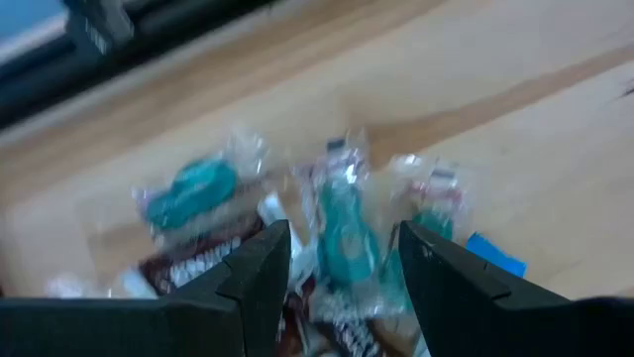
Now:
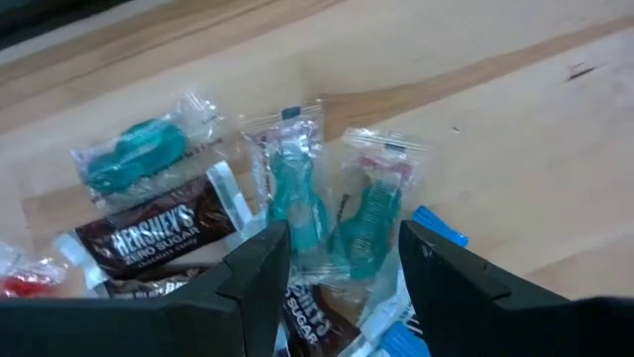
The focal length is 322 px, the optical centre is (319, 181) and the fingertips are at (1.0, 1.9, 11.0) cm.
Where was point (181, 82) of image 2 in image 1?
[231, 121]
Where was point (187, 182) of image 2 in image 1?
[239, 217]
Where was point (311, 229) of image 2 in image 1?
[363, 260]
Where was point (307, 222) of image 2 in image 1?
[359, 253]
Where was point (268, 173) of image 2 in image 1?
[318, 204]
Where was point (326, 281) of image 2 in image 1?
[380, 313]
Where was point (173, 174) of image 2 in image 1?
[226, 209]
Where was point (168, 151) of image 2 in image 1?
[221, 187]
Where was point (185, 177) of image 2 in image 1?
[237, 211]
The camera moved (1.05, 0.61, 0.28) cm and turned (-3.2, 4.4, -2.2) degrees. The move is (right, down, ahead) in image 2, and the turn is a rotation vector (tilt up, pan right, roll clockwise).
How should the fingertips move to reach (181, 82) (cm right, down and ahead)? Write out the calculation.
In image 1: (231, 121)
Lens distortion: small
With the camera's turn undone = (231, 121) rotated by (3.2, -4.4, 2.2) degrees = (205, 96)
Disparity in x = 205 - 181 = 24 px
Pixels from centre = 205 - 319 = -114 px
Depth = (focal length × move right - pixels from centre × move ahead) / disparity = (322 × 1.05 - (-114) × 0.28) / 24 = (338.1 - (-31.92)) / 24 = 370.02 / 24 = 15.4 cm
Right of the camera = (x - centre x) × depth / focal length = (181 - 319) × 15.4 / 322 = -6.6 cm
Down from the camera = (y - centre y) × depth / focal length = (82 - 181) × 15.4 / 322 = -4.7 cm
From the fingertips = (right, down, depth) - fingertips = (-6.6, -4.7, 15.4) - (1.0, 1.9, 11.0) = (-7.6, -6.6, 4.4) cm
If I closed now, would that point be between the fingertips? no
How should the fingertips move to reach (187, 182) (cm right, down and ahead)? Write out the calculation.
In image 1: (239, 217)
Lens distortion: small
With the camera's turn undone = (239, 217) rotated by (3.2, -4.4, 2.2) degrees = (212, 196)
Disparity in x = 212 - 187 = 25 px
Pixels from centre = 212 - 319 = -107 px
Depth = (focal length × move right - pixels from centre × move ahead) / disparity = (322 × 1.05 - (-107) × 0.28) / 25 = (338.1 - (-29.96)) / 25 = 368.06 / 25 = 14.7 cm
Right of the camera = (x - centre x) × depth / focal length = (187 - 319) × 14.7 / 322 = -6.0 cm
Down from the camera = (y - centre y) × depth / focal length = (182 - 181) × 14.7 / 322 = 0.0 cm
From the fingertips = (right, down, depth) - fingertips = (-6.0, 0.0, 14.7) - (1.0, 1.9, 11.0) = (-7.0, -1.9, 3.7) cm
If I closed now, would that point be between the fingertips? no
